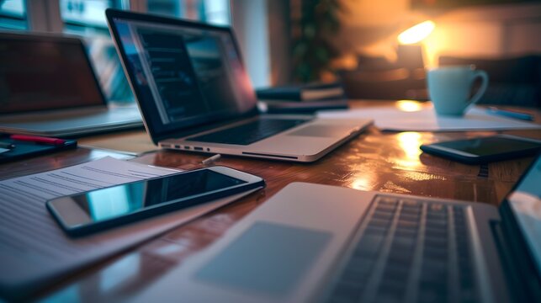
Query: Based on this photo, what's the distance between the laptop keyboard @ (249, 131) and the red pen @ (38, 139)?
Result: 0.250 metres
